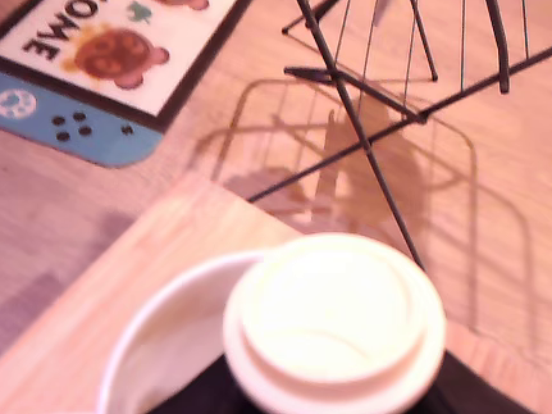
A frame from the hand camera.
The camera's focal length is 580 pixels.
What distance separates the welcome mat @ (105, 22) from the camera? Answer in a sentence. The camera sees the welcome mat @ (105, 22) at a depth of 1.363 m.
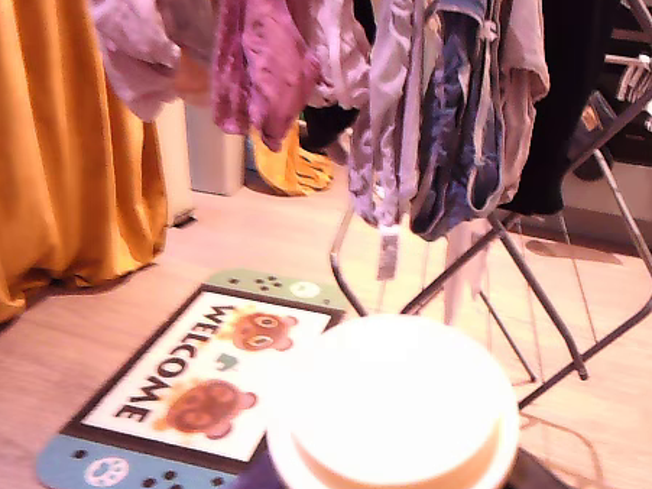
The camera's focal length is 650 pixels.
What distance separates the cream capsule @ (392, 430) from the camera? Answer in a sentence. The camera sees the cream capsule @ (392, 430) at a depth of 0.086 m.
